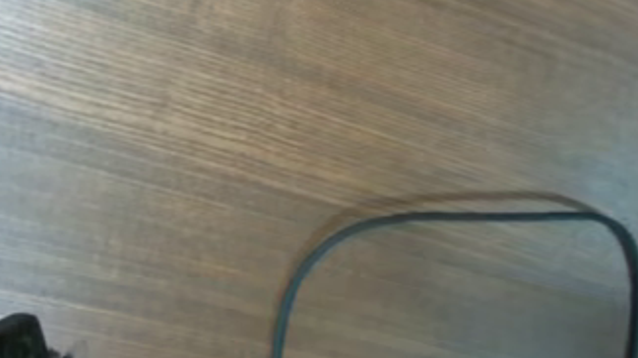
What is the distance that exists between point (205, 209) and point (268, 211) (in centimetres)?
2.9

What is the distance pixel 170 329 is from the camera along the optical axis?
0.320 m

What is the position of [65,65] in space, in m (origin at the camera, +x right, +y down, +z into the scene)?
(-0.110, -0.050, 0.283)

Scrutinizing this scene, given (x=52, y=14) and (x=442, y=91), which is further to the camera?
(x=442, y=91)

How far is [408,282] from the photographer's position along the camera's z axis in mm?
328

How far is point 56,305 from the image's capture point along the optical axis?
310mm

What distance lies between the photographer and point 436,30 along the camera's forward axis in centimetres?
29.6

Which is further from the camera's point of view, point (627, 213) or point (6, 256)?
point (627, 213)

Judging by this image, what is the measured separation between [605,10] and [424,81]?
98 mm

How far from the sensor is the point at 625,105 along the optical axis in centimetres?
31.6

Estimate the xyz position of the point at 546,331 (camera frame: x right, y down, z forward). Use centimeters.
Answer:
(12.3, 8.2, 34.4)

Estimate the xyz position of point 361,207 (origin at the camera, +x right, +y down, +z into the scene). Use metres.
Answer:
(0.021, 0.013, 0.314)

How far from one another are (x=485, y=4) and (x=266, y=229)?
15.0 cm

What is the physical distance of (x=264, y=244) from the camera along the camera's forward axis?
1.030ft

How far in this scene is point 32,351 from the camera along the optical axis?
9.7 cm

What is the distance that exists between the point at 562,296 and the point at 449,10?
0.165m

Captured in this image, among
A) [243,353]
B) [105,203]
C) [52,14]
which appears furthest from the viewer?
[243,353]

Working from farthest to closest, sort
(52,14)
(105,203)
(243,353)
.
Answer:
(243,353), (105,203), (52,14)

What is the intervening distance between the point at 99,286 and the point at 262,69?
0.417ft

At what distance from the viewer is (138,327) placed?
0.318 meters

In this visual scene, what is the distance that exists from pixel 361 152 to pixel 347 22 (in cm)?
6.2

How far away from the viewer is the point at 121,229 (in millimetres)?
304
